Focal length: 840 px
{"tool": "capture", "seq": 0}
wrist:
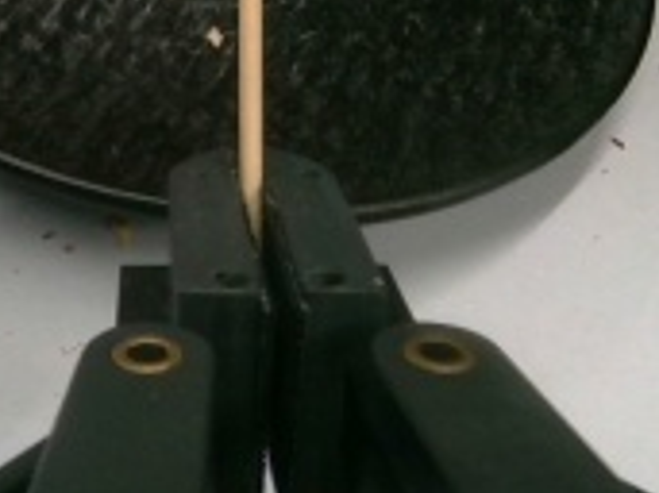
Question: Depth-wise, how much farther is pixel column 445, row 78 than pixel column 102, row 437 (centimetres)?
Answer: ~11.9 cm

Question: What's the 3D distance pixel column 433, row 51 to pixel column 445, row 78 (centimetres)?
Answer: ~0.9 cm

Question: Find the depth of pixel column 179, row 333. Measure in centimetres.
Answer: ~7.4 cm

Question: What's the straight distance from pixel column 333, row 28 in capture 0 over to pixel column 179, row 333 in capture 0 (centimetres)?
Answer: ~12.5 cm

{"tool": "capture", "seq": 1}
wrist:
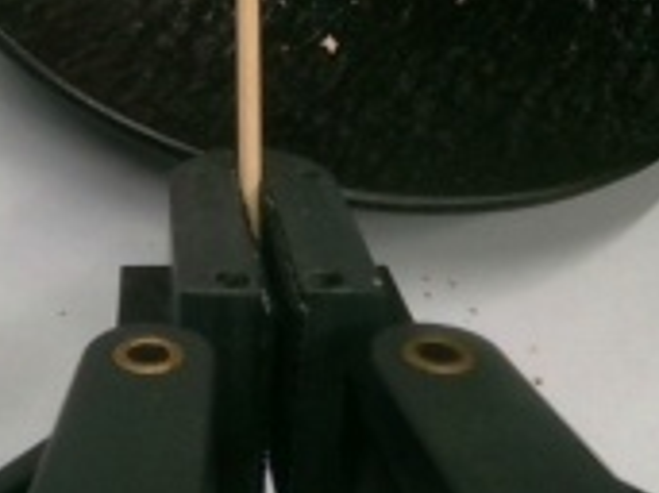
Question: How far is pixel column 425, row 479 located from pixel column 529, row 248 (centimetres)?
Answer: ~13.2 cm

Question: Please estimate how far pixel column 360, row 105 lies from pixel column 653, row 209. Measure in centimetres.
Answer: ~7.3 cm

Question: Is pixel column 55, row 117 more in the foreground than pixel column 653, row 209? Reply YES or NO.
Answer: YES

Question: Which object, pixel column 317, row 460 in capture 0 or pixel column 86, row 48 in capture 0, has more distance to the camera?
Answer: pixel column 86, row 48 in capture 0

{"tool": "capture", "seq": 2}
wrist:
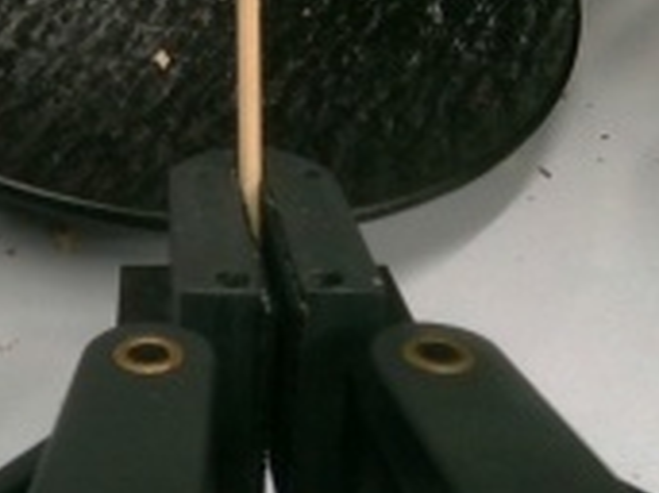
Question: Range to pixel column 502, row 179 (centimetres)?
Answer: ~20.7 cm

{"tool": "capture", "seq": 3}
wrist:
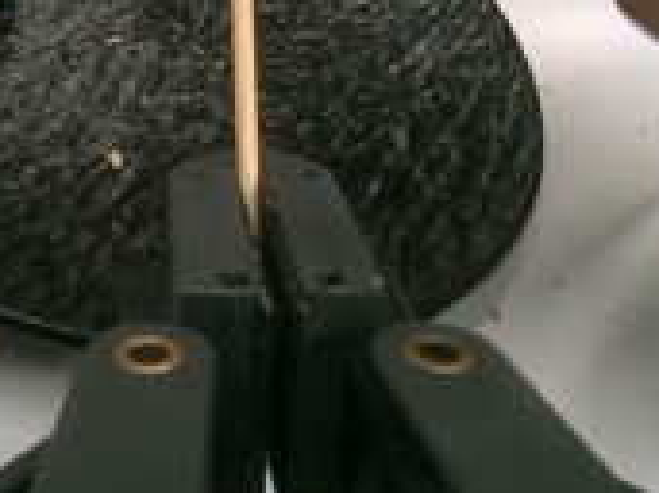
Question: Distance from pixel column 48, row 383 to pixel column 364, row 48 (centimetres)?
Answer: ~12.9 cm

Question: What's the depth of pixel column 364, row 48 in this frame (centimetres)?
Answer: ~23.1 cm

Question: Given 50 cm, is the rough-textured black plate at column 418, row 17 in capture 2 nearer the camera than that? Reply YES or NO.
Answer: YES

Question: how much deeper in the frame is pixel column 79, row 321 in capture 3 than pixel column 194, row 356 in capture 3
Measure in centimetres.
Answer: ~6.5 cm

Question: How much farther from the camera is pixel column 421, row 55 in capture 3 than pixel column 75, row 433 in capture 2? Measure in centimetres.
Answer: 17.3 cm

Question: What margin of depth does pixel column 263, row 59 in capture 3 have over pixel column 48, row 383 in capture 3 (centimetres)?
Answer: ~6.6 cm

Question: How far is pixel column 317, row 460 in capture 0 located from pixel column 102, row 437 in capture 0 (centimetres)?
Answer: ~2.6 cm

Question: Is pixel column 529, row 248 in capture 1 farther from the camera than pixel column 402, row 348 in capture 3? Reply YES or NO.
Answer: YES

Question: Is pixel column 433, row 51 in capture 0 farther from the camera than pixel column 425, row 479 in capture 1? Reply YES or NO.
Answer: YES

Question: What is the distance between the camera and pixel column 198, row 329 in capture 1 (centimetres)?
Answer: ~7.9 cm

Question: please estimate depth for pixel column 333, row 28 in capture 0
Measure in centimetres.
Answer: ~18.5 cm

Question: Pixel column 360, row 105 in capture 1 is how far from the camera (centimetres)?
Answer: ~18.2 cm

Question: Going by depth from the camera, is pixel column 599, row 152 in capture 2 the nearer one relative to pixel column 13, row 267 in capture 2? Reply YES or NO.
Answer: NO

